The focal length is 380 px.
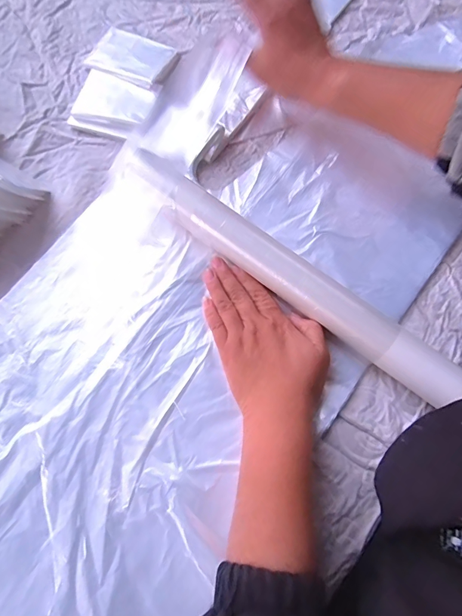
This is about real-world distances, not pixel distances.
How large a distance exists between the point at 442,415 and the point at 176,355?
0.223m

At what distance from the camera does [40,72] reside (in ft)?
1.396

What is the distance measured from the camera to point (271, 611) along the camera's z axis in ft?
0.709

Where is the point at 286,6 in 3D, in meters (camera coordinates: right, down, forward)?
(0.050, -0.272, 0.341)

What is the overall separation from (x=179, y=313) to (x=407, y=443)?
22.2 centimetres

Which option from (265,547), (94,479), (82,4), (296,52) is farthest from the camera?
(82,4)

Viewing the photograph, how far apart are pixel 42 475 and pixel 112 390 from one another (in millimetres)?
88

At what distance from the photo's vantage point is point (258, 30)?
13.75 inches

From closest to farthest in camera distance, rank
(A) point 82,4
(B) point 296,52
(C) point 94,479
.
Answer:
1. (C) point 94,479
2. (B) point 296,52
3. (A) point 82,4

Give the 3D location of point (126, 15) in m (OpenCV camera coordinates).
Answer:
(-0.124, -0.347, 0.449)

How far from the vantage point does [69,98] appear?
0.419m

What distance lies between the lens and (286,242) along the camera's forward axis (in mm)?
368

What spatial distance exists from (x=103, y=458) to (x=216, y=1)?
1.675ft

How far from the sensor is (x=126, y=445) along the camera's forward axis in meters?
0.321

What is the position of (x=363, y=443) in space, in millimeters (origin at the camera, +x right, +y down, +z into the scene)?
(115, 117, 326)

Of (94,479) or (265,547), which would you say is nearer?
(265,547)

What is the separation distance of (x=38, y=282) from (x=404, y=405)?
0.355 m

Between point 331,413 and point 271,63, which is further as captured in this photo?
point 271,63

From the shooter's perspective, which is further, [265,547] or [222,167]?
[222,167]

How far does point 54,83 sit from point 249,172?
0.247m

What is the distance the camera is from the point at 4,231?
378 millimetres

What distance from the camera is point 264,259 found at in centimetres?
33.8

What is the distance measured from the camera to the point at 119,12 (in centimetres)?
45.0
